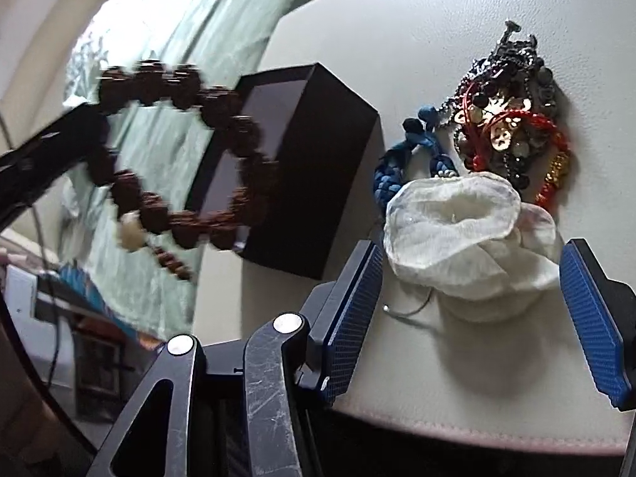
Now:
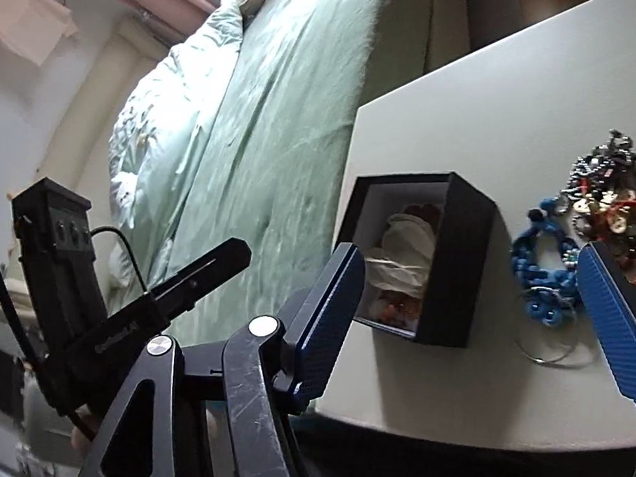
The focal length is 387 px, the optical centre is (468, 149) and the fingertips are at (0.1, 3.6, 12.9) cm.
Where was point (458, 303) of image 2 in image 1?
[311, 221]
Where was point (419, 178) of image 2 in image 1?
[292, 74]
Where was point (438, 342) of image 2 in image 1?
[282, 265]
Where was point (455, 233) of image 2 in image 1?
[310, 134]
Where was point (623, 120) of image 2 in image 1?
[532, 22]
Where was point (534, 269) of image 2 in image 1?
[395, 188]
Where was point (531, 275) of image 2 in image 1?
[389, 195]
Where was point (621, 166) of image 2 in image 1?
[519, 69]
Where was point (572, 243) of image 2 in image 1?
[448, 163]
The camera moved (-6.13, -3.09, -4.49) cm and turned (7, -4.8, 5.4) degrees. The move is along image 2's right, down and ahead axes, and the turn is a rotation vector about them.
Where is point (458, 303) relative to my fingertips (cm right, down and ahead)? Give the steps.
Same point in image 1: (311, 221)
Lens distortion: too large to triangulate
Depth by eye ≈ 25.0 cm
Right of the camera ≈ -0.6 cm
Down from the camera ≈ 10.5 cm
From the fingertips = (right, down, depth) − fingertips = (-0.6, 10.5, 25.0) − (0.1, 3.6, 12.9) = (-0.7, 6.9, 12.1) cm
Between the fingers? no
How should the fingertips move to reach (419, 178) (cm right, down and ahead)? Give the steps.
Same point in image 1: (292, 74)
Lens distortion: too large to triangulate
Depth by eye ≈ 27.9 cm
Right of the camera = (x − centre x) × depth / focal length = (419 − 468) × 27.9 / 387 = -3.5 cm
Down from the camera = (y − centre y) × depth / focal length = (178 − 149) × 27.9 / 387 = 2.1 cm
From the fingertips = (right, down, depth) − fingertips = (-3.5, 2.1, 27.9) − (0.1, 3.6, 12.9) = (-3.6, -1.5, 15.0) cm
Between the fingers? no
